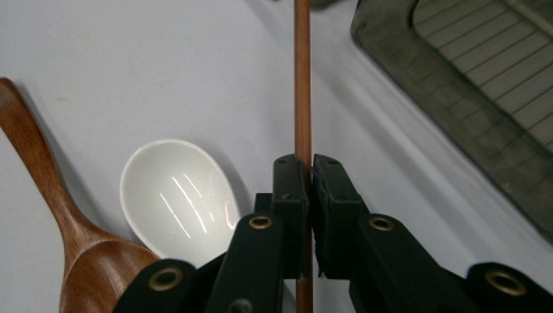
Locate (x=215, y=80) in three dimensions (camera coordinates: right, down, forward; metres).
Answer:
(-0.033, -0.042, 0.157)

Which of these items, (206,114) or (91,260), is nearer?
(91,260)

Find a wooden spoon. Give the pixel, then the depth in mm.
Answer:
(50, 196), 121 mm

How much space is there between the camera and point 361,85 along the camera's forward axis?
0.153 m

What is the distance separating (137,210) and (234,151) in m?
0.049

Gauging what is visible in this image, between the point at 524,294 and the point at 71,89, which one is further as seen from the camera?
the point at 71,89

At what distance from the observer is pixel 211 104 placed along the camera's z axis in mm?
150

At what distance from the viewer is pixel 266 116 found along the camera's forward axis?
147 millimetres

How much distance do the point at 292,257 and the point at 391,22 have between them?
0.385 feet

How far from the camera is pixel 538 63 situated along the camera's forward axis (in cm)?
15.5

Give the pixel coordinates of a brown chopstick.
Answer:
(300, 78)

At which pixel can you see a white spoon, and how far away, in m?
(179, 198), 0.118 m

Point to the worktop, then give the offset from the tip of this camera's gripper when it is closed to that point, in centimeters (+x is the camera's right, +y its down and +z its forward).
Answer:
(162, 64), offset (-7.4, -6.0, 5.0)

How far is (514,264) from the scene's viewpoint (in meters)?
0.114

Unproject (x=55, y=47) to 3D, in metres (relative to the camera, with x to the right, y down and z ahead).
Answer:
(-0.134, -0.066, 0.171)

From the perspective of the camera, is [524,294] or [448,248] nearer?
[524,294]

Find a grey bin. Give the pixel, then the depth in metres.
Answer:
(457, 123), 0.129 metres

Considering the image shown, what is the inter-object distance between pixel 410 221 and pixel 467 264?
2.6 cm

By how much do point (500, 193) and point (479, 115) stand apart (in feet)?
0.128

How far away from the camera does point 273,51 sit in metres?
0.165

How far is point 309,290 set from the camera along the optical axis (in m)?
0.086

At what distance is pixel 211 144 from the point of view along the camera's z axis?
0.460ft
